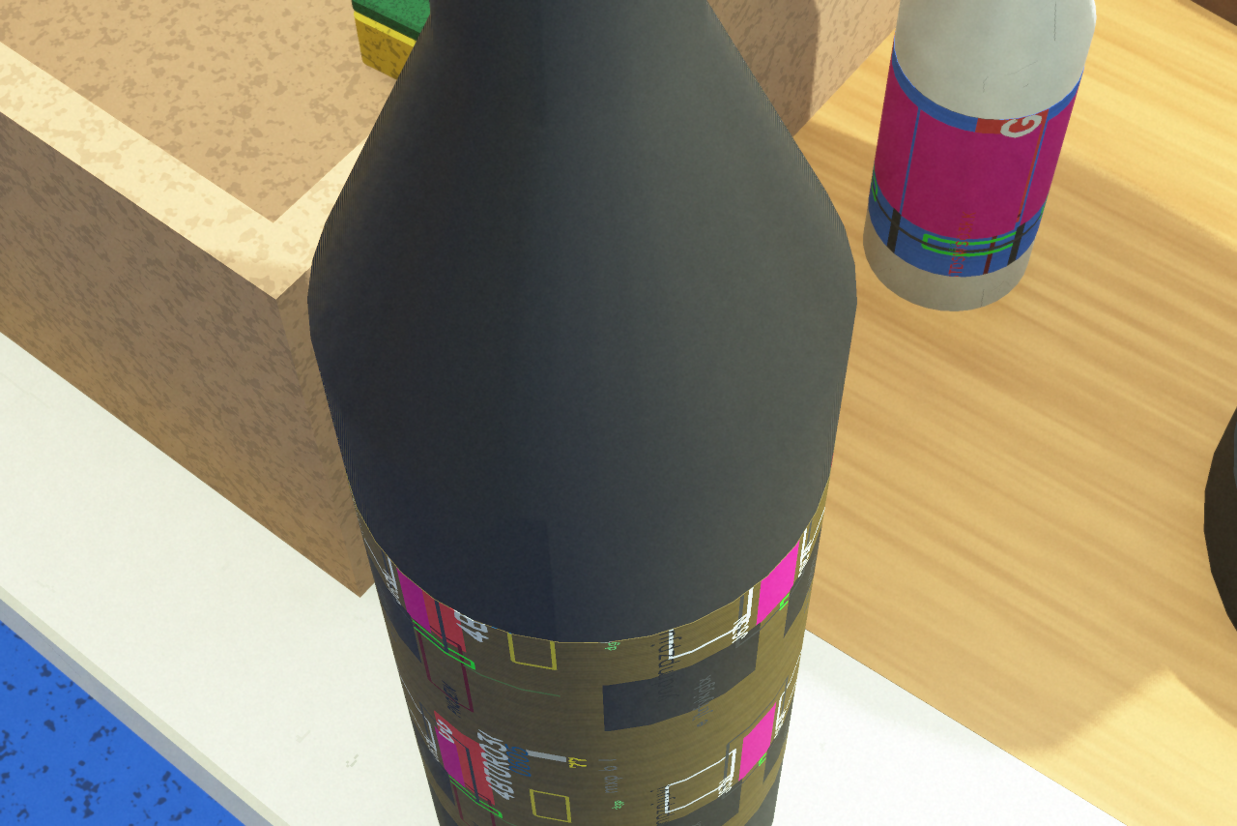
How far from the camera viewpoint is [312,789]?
42.2 cm

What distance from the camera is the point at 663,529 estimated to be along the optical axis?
0.820ft

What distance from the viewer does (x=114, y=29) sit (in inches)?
21.19

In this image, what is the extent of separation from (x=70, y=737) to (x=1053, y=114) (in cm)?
100.1

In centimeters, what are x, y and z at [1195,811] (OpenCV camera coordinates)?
(12.6, 8.7, 41.6)

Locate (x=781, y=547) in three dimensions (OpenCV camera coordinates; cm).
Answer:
(2.4, 2.0, 27.8)

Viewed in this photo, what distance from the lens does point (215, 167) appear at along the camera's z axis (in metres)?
0.511

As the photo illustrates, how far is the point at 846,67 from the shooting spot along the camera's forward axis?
523 millimetres

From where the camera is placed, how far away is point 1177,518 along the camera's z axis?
455 mm

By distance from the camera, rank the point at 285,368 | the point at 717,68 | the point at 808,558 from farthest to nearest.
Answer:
the point at 285,368 → the point at 808,558 → the point at 717,68

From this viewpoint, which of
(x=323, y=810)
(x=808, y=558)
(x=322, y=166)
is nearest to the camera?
(x=808, y=558)

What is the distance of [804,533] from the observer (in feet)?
0.936

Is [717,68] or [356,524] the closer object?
[717,68]

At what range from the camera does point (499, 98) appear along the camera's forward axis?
21.2cm

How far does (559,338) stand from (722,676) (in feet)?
0.295

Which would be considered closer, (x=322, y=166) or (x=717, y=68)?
(x=717, y=68)

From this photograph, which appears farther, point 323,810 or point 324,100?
point 324,100

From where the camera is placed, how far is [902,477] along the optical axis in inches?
18.18

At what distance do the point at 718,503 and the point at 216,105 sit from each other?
0.314m

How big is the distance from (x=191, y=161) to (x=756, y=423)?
1.004 ft

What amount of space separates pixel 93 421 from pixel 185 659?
71mm

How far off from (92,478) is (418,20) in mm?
145

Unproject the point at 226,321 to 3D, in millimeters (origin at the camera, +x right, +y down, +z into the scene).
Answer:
(-76, -18, 370)
